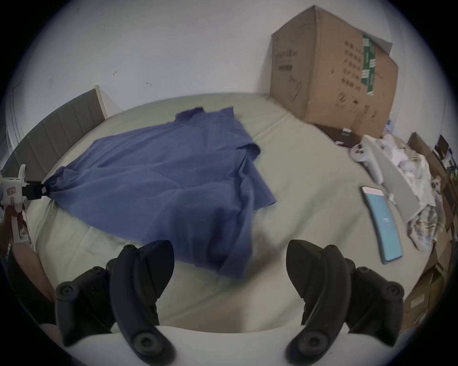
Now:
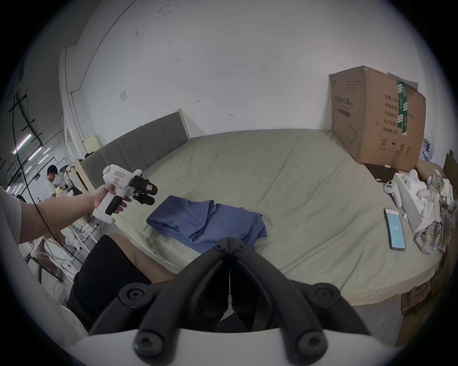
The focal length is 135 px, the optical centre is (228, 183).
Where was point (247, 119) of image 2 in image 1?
[166, 86]
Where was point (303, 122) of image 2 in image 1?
[233, 85]
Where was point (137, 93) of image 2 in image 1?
out of view
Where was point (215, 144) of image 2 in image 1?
[121, 118]
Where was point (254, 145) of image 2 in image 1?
[160, 111]
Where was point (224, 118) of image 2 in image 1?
[140, 88]
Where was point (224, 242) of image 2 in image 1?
on the gripper
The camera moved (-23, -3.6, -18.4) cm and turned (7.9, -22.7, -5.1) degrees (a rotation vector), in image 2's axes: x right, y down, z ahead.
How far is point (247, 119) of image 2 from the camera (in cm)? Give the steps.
In image 1: (166, 86)
Lens distortion: too large to triangulate
Depth: about 117.6 cm
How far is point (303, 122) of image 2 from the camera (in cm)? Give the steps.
In image 1: (233, 85)
Lens distortion: too large to triangulate
Depth: about 99.3 cm
